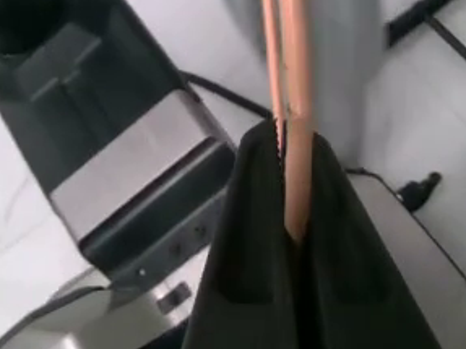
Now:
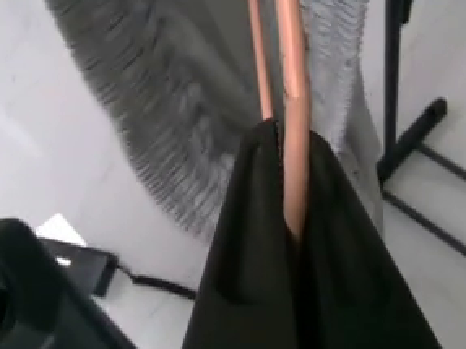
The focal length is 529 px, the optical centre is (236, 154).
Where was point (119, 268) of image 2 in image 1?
hidden
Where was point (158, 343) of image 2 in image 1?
hidden
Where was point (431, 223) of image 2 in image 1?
out of view
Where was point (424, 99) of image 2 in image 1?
out of view
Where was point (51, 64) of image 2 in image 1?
out of view
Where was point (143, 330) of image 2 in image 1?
hidden
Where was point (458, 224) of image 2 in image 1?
out of view
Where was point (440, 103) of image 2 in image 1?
out of view
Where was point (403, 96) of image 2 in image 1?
out of view
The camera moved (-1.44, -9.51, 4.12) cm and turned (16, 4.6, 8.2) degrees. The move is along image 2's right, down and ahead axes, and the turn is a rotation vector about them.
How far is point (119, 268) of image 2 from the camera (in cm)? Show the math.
Same point in image 1: hidden, so can't triangulate
Estimated depth ≈ 122.9 cm
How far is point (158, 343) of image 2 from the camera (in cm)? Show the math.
Same point in image 1: hidden, so can't triangulate
Estimated depth ≈ 113.4 cm
